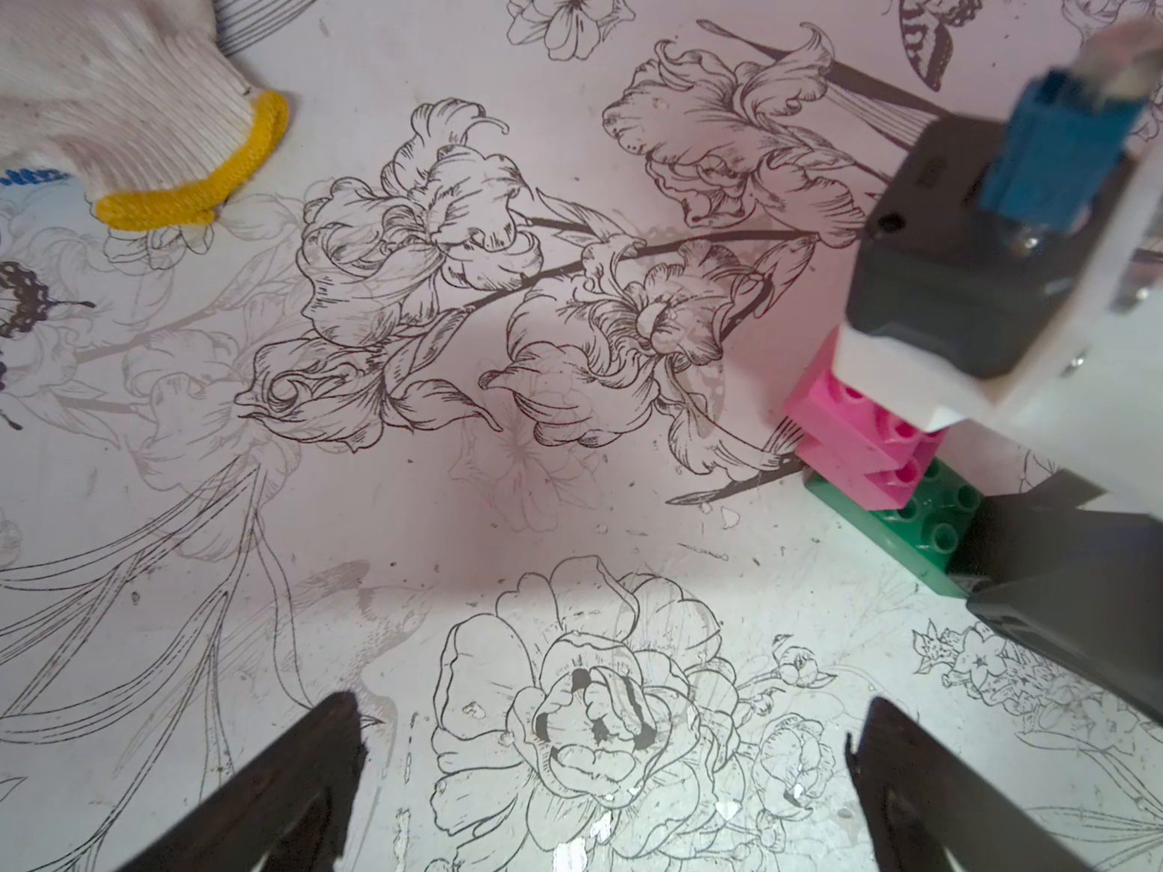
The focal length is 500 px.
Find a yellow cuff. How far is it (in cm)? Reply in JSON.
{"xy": [148, 210], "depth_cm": 16.7}
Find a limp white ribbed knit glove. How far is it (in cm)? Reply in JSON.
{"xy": [103, 91], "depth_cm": 18.1}
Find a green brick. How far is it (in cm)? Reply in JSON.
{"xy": [921, 531], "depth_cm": 17.2}
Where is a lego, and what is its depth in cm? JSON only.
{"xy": [861, 435], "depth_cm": 13.8}
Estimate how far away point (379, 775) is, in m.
0.165
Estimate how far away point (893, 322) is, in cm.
9.4
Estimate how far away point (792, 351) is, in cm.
20.0
